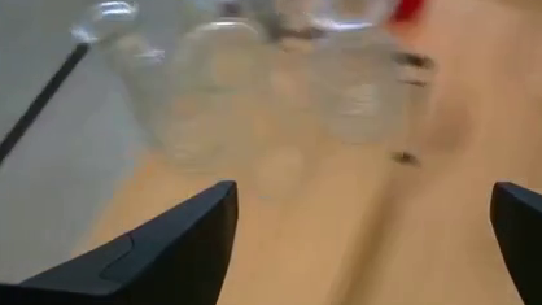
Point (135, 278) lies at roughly 6.5 centimetres from the camera.
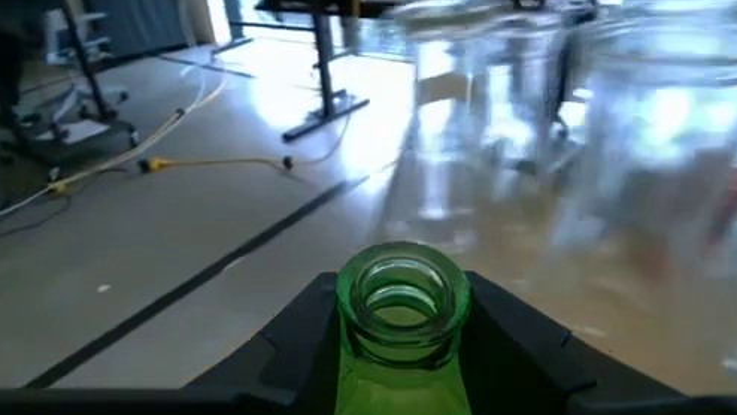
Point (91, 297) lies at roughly 174.5 centimetres from the camera.
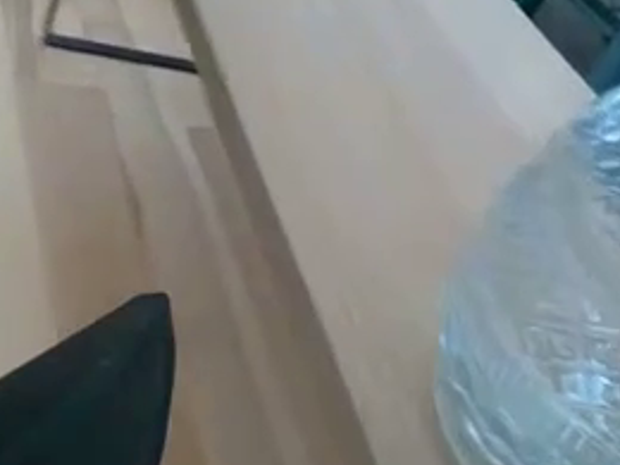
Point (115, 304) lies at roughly 34.1 centimetres from the camera.
